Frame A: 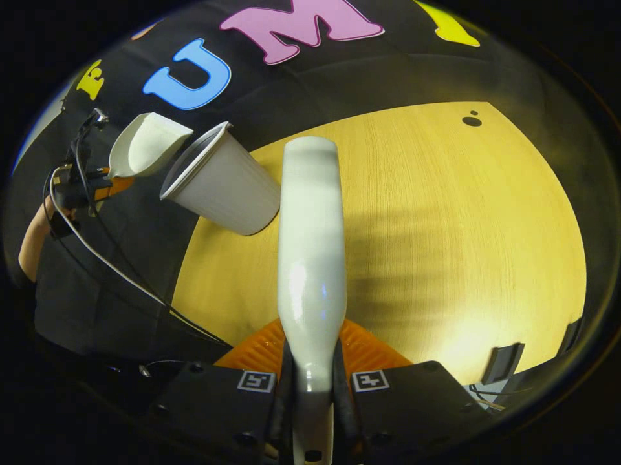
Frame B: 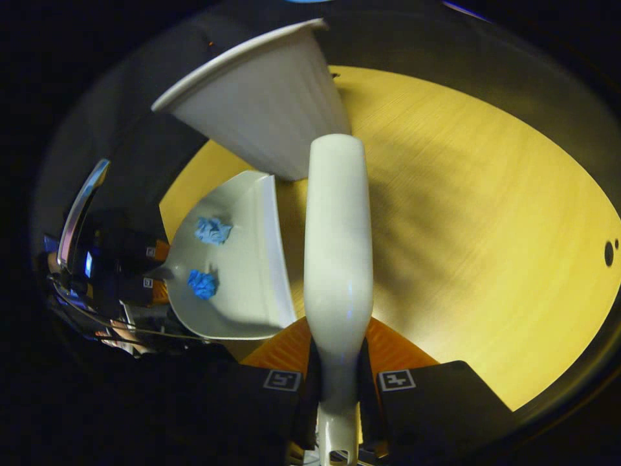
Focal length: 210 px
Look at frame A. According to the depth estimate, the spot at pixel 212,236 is 0.61 meters from the camera.
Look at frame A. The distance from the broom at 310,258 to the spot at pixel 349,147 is 0.48 meters.
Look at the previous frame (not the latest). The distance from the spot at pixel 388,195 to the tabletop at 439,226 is 0.12 meters.
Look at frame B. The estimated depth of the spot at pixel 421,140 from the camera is 0.18 meters.
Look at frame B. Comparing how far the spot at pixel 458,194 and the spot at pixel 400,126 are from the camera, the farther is the spot at pixel 400,126.
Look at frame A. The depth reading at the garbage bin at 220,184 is 0.35 meters.
